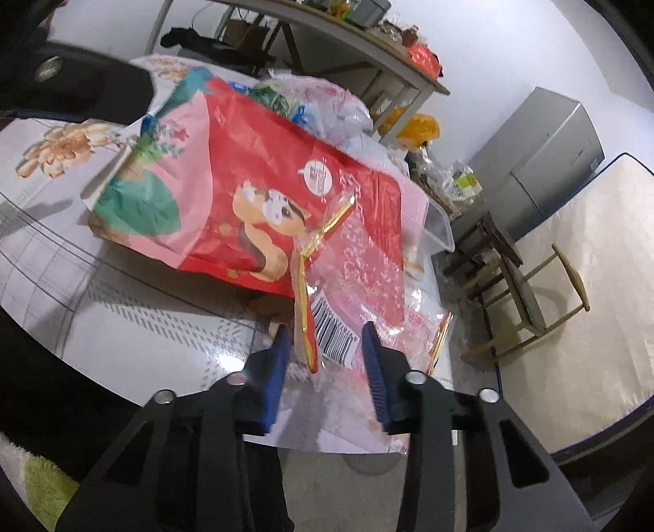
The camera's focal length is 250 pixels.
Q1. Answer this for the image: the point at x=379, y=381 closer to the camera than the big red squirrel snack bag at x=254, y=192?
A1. yes

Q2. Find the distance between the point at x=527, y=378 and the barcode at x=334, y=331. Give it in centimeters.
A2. ~149.9 centimeters

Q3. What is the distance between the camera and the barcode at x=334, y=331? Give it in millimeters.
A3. ~146 millimeters

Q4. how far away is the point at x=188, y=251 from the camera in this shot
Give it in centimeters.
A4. ~10.9 centimeters

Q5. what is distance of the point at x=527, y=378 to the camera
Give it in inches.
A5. ~37.9 inches

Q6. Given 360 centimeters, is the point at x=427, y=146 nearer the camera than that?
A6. yes

